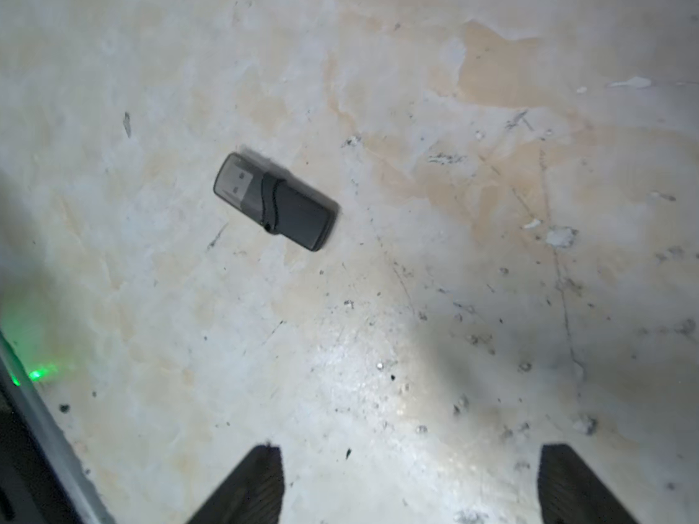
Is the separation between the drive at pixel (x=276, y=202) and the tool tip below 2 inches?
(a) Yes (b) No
b
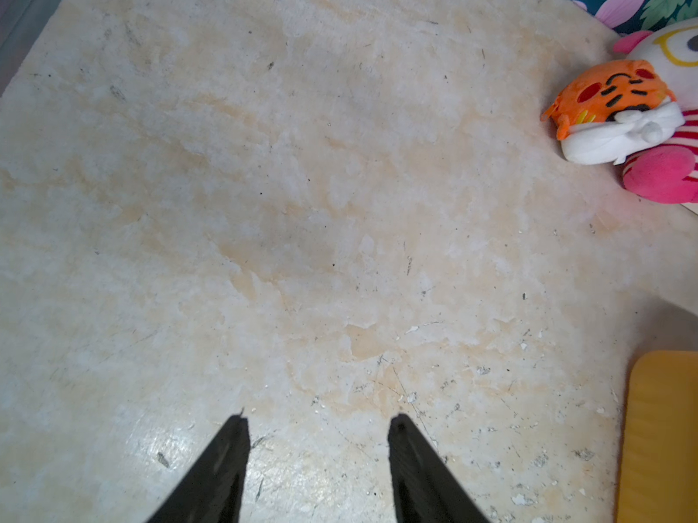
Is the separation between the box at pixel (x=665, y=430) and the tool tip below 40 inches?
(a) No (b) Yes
b
